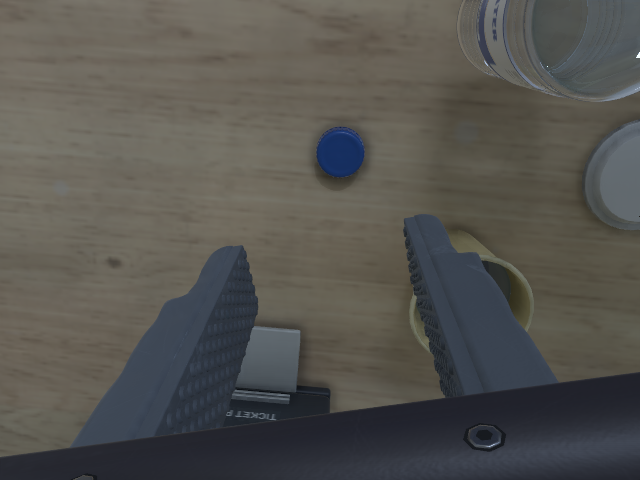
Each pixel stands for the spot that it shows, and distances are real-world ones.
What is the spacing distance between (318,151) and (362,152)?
28 millimetres

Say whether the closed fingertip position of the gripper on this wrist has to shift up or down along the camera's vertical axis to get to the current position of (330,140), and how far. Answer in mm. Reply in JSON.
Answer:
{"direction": "up", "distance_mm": 71}

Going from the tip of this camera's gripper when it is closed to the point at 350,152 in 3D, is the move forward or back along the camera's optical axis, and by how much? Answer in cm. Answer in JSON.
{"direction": "forward", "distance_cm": 16.7}

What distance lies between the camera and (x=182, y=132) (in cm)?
36.5

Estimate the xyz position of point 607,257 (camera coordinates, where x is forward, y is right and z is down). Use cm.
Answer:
(38.4, 19.8, 1.2)

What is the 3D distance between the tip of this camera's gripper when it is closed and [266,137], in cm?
19.7

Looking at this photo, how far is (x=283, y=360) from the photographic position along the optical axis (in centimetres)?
40.4

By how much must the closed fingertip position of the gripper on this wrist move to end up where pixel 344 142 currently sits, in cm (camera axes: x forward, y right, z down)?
(16.5, 1.3, -6.9)

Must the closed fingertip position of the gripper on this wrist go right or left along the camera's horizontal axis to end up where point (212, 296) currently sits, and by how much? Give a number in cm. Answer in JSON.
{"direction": "left", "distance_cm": 3.1}

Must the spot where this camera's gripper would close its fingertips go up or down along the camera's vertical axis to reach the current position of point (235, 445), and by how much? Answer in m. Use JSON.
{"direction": "down", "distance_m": 0.018}

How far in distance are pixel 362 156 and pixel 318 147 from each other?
28 mm

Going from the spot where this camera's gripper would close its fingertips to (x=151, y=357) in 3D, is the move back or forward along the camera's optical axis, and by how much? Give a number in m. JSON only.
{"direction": "back", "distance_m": 0.065}

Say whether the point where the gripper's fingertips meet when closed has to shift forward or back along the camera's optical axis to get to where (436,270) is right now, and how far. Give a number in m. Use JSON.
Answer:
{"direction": "back", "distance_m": 0.050}

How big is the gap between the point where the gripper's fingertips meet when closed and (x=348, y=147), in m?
0.180

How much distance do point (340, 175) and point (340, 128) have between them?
30 mm

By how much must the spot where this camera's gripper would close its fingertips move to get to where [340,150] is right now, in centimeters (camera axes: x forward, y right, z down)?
(16.7, 1.0, -6.5)

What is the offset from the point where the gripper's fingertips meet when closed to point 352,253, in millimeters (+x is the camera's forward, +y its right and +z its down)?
(205, 20, 1)

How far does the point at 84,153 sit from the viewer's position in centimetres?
37.2

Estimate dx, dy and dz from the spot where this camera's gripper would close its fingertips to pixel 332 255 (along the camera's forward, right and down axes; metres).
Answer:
(0.206, 0.006, 0.003)

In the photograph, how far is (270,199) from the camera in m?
0.379
